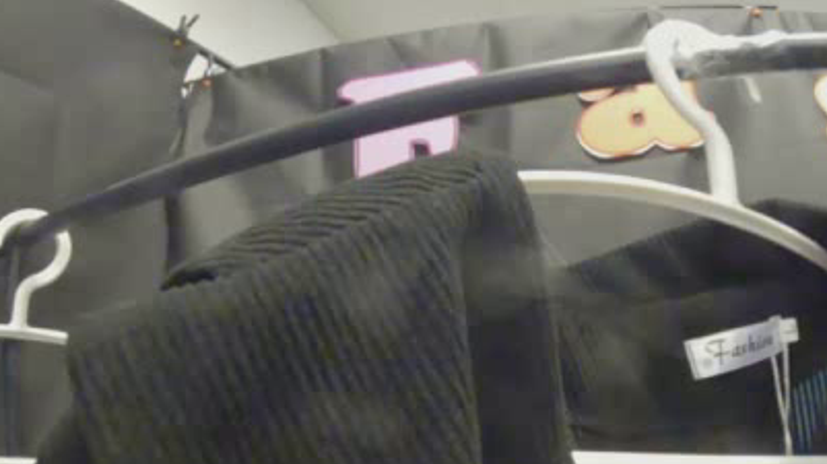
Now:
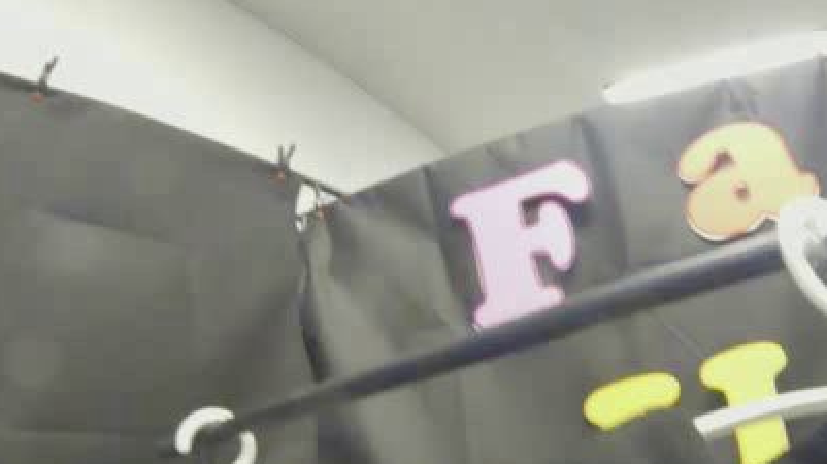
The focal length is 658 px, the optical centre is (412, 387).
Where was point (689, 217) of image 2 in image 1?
[579, 132]
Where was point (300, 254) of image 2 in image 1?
[178, 117]
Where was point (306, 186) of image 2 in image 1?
[200, 56]
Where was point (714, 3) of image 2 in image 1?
out of view
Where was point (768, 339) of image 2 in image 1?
hidden
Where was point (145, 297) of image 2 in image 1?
[8, 139]
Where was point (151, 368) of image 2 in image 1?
out of view
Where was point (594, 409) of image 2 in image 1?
hidden
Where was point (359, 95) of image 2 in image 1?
out of view
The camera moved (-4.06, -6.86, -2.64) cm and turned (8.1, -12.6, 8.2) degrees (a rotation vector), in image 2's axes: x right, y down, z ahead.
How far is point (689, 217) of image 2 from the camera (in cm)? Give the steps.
Match in image 1: (579, 132)
Lens distortion: too large to triangulate
Depth: about 106.3 cm
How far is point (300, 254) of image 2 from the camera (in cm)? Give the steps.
Match in image 1: (178, 117)
Lens distortion: too large to triangulate
Depth: about 151.5 cm
